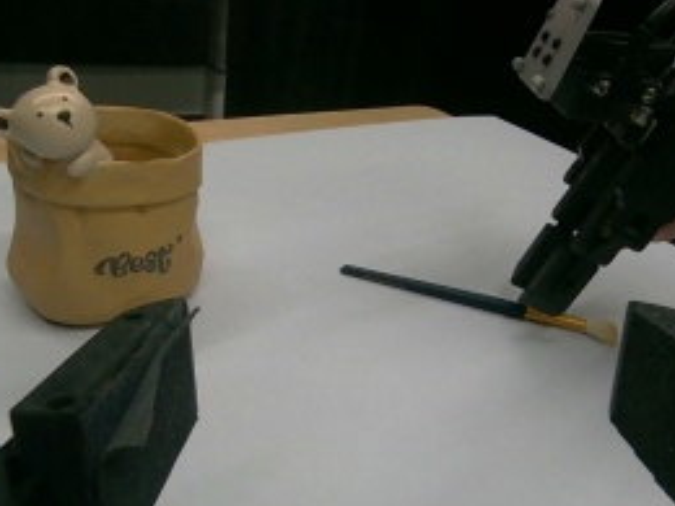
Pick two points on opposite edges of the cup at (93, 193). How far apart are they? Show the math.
Physical size ≈ 7.6 cm
Edges: (14, 204), (202, 178)
Size in the image = √((202 - 14)² + (204 - 178)²) = 190 px
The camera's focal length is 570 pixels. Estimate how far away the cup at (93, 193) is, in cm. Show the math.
Depth = focal length · physical size / size in the image = 570 · 7.6 / 190 = 22.8 cm
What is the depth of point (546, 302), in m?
0.305
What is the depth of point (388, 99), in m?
1.475
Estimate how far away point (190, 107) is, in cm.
179.4
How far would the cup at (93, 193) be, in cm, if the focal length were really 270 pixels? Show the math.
Depth = focal length · physical size / size in the image = 270 · 7.6 / 190 = 10.8 cm
